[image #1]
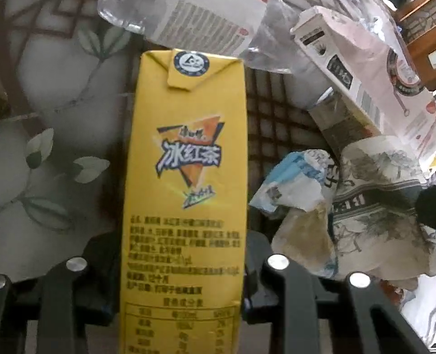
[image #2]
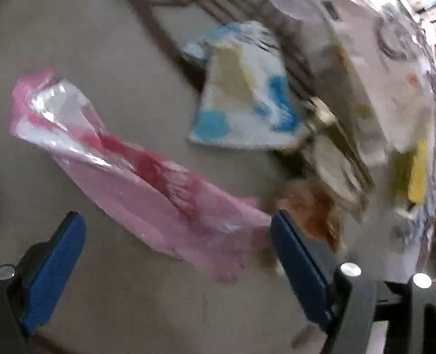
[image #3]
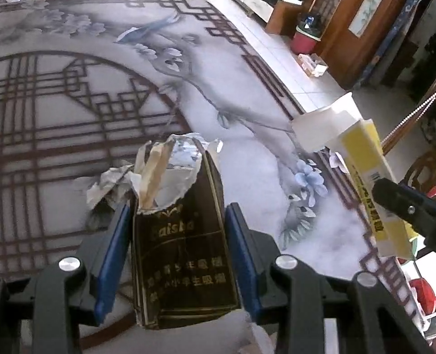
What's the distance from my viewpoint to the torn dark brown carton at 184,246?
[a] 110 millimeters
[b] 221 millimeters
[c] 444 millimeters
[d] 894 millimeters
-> a
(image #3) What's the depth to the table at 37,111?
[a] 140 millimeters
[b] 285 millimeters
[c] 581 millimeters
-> b
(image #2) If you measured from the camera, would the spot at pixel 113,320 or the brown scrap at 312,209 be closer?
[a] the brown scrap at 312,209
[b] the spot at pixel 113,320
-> b
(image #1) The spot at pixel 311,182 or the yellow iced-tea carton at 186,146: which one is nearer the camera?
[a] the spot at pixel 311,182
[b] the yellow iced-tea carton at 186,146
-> b
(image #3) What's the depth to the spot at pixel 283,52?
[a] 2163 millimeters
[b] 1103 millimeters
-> a
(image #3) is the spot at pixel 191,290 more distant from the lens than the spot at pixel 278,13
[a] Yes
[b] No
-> b
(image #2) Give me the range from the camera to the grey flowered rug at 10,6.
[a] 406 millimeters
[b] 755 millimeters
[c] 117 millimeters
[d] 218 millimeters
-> c
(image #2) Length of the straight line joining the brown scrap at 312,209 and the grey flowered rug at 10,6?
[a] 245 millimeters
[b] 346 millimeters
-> a
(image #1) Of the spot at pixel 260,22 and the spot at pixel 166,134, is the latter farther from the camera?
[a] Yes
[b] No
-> b
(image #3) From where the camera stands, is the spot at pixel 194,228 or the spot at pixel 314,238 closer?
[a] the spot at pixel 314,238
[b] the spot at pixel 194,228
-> b
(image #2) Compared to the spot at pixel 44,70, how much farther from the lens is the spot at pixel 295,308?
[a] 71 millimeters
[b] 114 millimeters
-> a
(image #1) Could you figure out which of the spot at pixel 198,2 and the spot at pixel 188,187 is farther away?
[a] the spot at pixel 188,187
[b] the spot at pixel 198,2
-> b
